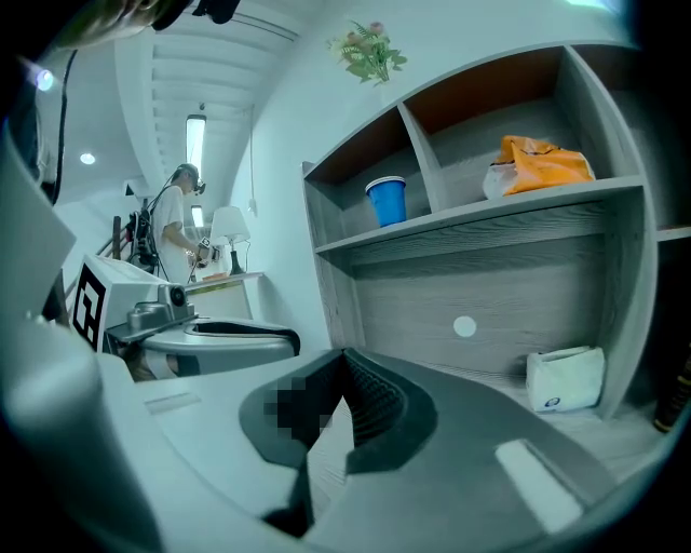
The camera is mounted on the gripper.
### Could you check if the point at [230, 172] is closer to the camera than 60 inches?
Nope

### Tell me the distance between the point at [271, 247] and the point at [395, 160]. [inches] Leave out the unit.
37.8

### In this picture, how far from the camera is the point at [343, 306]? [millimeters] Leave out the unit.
480

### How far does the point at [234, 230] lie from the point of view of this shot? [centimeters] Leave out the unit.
75.0

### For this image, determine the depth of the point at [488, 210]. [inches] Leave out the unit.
6.3

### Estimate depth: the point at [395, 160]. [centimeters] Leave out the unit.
34.8

